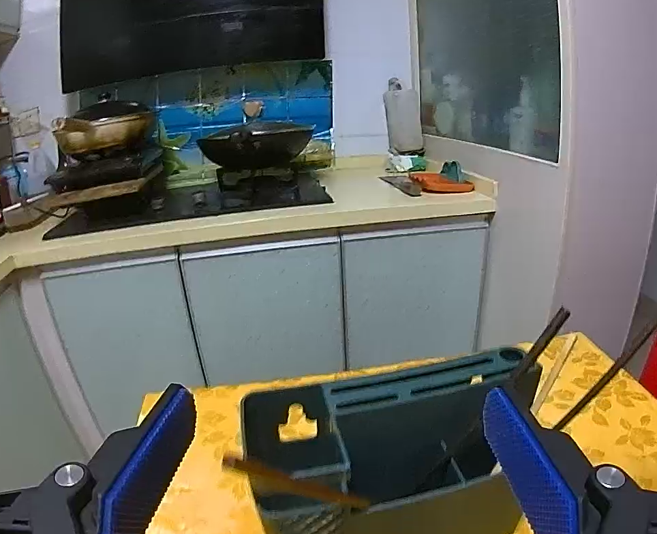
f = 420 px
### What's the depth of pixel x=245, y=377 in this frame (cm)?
103.4cm.

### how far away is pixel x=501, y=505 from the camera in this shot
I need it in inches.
10.3in.

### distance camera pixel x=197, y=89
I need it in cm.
126.2cm.

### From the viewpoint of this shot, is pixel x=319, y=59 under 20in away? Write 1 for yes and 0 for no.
0

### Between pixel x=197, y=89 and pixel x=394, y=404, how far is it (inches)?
51.5in.

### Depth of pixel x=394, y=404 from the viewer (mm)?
252mm.

